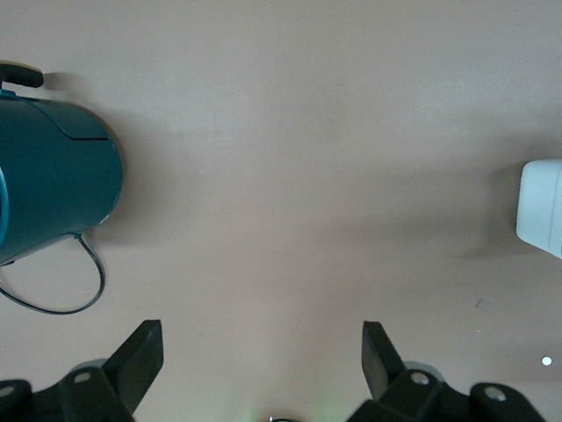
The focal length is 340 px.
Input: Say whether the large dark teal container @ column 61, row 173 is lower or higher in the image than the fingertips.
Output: higher
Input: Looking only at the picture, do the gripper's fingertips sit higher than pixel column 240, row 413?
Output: yes
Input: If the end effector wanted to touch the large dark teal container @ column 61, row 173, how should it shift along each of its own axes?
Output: 28.5 centimeters to the left, then 9.2 centimeters up, then 29.3 centimeters forward
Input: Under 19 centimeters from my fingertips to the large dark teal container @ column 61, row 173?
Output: no
